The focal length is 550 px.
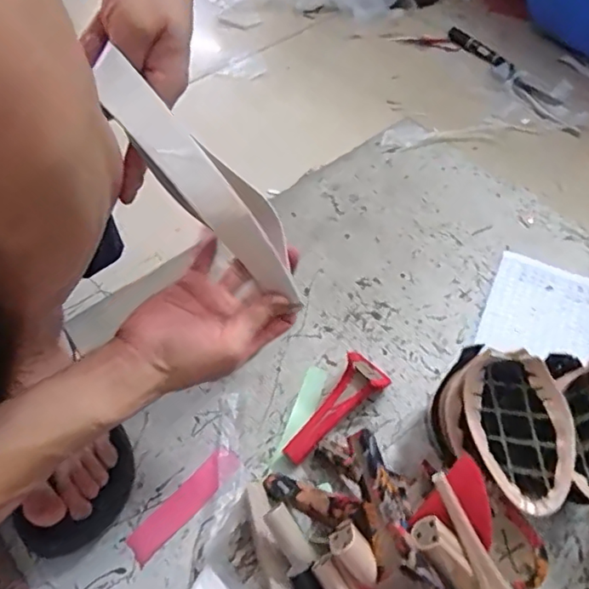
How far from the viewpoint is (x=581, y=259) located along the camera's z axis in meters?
0.708

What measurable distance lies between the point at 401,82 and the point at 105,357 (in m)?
0.781

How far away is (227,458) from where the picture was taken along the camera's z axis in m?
0.530

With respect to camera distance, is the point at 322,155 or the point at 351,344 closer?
the point at 351,344

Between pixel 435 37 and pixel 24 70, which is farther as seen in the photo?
pixel 435 37

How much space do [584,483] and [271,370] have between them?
0.307 m

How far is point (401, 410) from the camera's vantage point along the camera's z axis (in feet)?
1.871

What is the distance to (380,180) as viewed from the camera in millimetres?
783

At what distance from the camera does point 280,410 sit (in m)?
0.567

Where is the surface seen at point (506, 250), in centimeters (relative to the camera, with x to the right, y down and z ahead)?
(27.2, -5.6, 70.7)

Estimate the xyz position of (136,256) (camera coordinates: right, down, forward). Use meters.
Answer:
(-0.195, -0.047, 0.681)

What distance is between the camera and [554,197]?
0.795 m

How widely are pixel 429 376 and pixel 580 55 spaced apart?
28.68 inches

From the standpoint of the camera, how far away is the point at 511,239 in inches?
28.46

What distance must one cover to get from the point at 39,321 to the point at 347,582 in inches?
11.33

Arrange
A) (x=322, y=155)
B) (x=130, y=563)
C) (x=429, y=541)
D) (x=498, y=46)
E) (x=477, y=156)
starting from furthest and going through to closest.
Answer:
(x=498, y=46), (x=322, y=155), (x=477, y=156), (x=130, y=563), (x=429, y=541)

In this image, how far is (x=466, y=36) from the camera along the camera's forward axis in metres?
1.016

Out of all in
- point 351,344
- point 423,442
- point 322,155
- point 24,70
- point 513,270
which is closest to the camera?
point 24,70

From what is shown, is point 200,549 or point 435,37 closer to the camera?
point 200,549

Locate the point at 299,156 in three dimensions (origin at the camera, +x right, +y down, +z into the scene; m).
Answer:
(0.008, -0.229, 0.912)

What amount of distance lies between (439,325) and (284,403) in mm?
204

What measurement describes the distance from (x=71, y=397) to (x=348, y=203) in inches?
19.38

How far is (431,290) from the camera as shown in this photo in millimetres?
669
